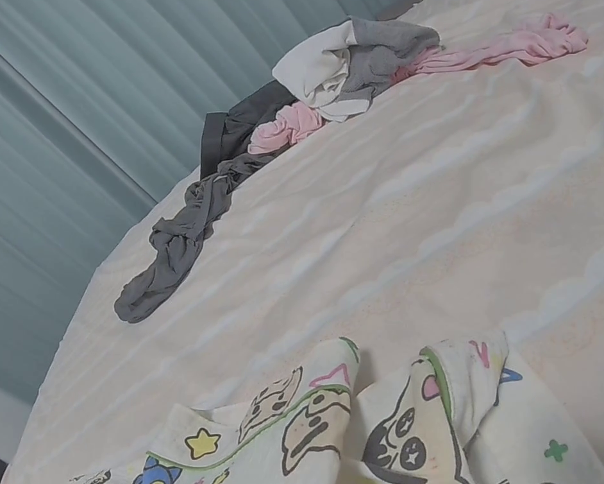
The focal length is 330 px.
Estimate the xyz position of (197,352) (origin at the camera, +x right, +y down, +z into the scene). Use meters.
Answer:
(-0.095, 0.095, 0.277)

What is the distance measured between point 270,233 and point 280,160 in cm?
21.8

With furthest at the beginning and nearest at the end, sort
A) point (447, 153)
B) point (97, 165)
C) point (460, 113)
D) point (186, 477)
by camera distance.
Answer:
1. point (97, 165)
2. point (460, 113)
3. point (447, 153)
4. point (186, 477)

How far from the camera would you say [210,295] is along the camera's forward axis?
0.342m

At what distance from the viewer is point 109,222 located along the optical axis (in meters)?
1.483

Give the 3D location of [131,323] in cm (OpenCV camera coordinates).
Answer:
(-25.9, 11.2, 45.9)

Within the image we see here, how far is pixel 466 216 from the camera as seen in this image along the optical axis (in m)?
0.197

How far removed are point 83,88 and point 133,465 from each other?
1.544 metres

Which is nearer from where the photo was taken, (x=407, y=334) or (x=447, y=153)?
(x=407, y=334)

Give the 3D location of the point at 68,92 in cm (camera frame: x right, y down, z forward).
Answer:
(-94.6, -68.1, 122.4)

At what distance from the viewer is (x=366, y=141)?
0.382 meters

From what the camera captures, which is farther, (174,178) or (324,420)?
(174,178)

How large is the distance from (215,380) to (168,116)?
141.7 cm

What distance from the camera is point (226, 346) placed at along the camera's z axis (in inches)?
10.06

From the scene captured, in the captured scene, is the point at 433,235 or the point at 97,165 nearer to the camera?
the point at 433,235

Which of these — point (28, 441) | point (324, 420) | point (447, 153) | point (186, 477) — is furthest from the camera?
point (28, 441)

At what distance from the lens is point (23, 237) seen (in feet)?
4.518

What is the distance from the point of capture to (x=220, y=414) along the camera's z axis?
0.192 m

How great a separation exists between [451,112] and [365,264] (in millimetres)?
196

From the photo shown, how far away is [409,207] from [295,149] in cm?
32.7

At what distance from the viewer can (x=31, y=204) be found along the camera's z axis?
4.406ft

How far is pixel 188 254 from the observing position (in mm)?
461

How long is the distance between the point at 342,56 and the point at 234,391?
20.51 inches
